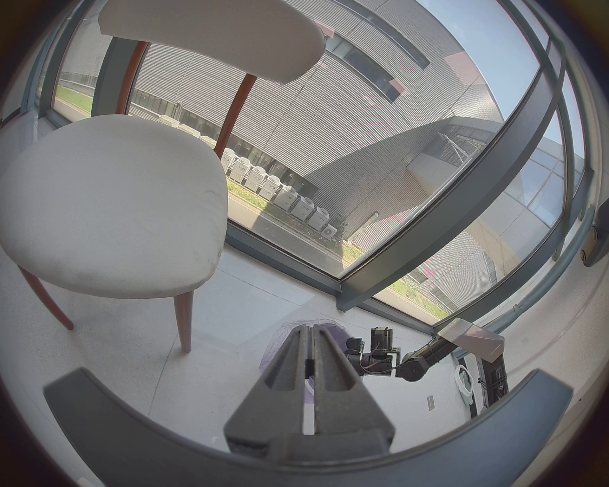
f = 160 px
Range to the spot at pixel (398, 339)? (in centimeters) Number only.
101.1
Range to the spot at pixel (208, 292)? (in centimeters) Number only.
51.5
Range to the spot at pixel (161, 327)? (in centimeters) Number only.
35.1
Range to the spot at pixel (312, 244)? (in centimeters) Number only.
80.1
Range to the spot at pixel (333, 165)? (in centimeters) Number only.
57.1
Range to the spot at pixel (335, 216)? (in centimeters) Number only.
70.5
